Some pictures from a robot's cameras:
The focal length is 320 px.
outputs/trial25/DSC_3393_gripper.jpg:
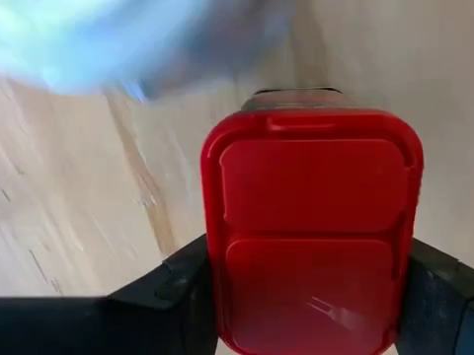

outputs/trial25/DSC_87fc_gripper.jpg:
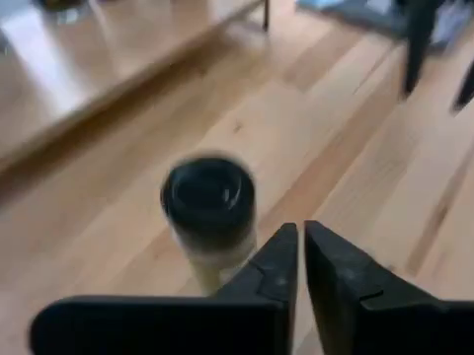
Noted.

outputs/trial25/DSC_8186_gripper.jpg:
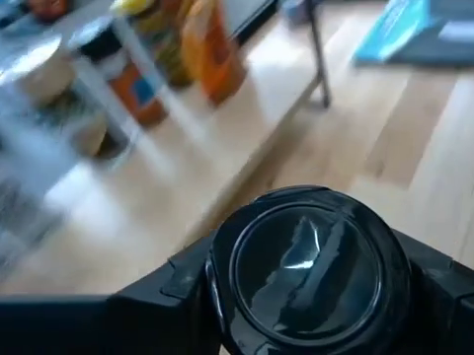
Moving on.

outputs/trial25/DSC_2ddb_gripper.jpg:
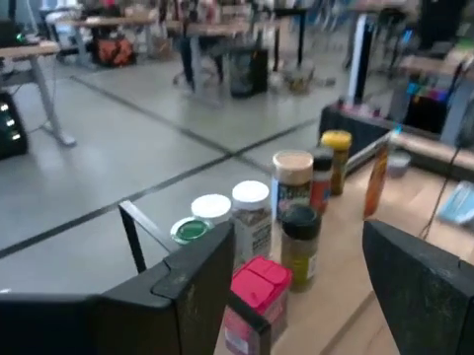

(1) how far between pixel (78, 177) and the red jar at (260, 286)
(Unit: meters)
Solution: 2.412 metres.
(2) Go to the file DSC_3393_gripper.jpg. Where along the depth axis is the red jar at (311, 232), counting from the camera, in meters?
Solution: 0.069 metres.
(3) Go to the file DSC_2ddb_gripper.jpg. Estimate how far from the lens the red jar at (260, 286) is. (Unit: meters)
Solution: 0.302 metres.
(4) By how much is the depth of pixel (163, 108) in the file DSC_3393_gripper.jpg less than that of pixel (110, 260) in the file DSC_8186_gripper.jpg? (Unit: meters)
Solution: 0.101 metres.
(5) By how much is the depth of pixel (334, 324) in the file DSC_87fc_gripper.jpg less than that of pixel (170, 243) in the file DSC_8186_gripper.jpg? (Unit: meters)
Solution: 0.177 metres.
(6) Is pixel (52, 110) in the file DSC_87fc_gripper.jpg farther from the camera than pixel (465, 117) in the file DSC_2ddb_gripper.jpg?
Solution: No.
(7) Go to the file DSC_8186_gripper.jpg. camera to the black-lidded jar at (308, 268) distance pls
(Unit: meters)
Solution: 0.073 metres.
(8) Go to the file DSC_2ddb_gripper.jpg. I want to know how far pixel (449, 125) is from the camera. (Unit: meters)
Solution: 1.918 metres.
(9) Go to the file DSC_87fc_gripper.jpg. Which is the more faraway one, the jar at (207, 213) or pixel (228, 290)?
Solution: The jar at (207, 213).
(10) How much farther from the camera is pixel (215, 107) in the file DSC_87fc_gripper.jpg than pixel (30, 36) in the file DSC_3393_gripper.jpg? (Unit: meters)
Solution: 0.212 metres.
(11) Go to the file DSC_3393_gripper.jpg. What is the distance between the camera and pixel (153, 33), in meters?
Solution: 0.143 metres.
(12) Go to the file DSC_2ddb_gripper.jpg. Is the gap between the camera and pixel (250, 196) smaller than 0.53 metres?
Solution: Yes.
